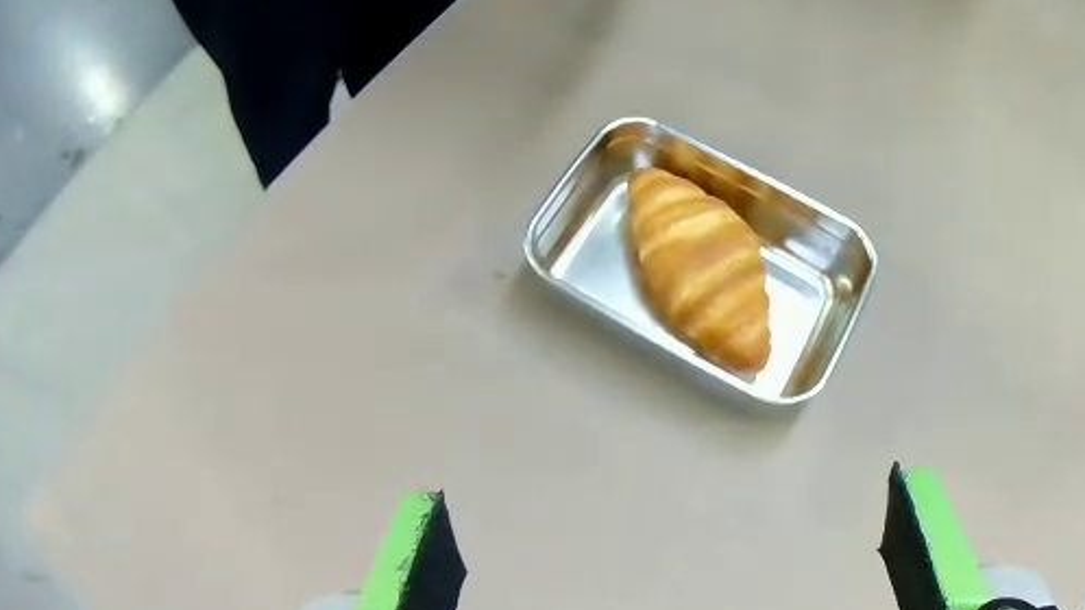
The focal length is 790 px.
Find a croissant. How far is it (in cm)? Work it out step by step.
Position in the image: (700, 266)
Opposite edges: (682, 180), (718, 362)
Size in pixels = sqrt((718 - 682)**2 + (362 - 180)**2) = 186 px
Real size ~ 11.1 cm
Distance from the camera = focal length * real size / size in pixels = 790 * 11.1 / 186 = 47.1 cm
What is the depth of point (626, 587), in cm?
40.4
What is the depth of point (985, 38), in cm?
63.4
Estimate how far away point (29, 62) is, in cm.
160.0
